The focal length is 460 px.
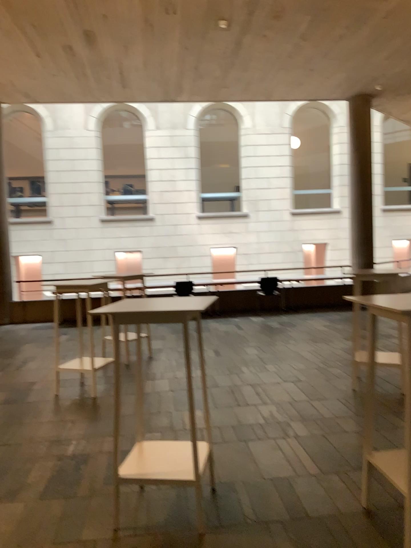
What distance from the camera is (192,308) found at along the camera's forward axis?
2.44 m

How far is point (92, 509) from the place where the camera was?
2.62 metres

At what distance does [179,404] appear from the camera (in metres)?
4.37

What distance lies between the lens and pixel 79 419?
4004 mm

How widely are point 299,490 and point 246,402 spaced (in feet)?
5.04

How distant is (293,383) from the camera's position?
4746mm

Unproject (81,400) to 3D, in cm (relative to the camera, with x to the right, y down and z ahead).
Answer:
(-123, 125, 448)

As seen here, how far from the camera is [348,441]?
341cm

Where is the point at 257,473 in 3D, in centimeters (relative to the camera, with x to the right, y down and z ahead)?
(33, 131, 298)

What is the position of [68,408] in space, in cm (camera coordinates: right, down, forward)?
(-129, 127, 426)

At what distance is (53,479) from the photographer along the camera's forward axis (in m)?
2.98

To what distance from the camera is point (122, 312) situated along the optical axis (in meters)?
2.46

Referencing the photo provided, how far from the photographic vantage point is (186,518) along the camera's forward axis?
2494 millimetres

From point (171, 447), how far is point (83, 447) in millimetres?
1053

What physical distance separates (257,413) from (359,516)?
62.8 inches
